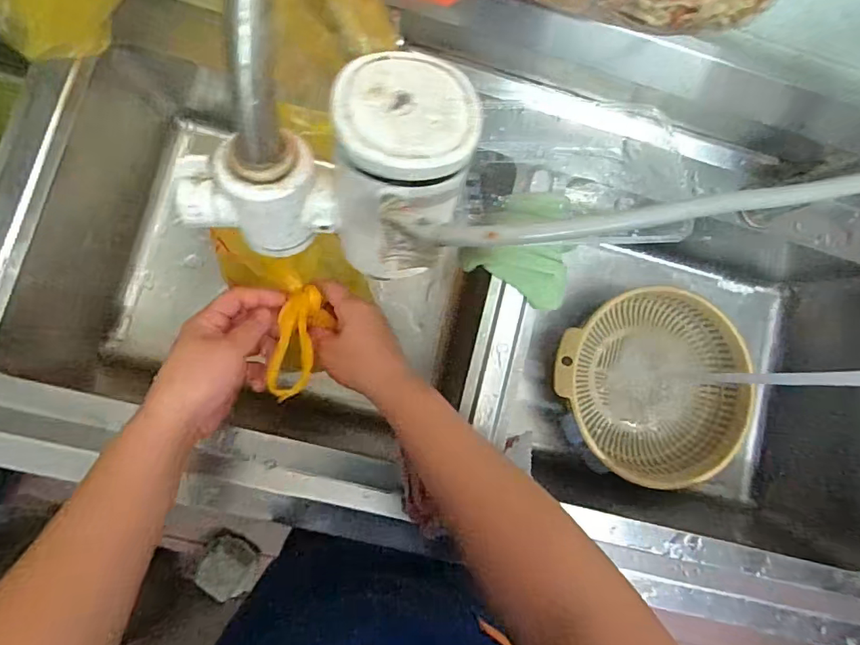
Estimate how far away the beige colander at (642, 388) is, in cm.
64.2
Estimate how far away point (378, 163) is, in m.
0.186
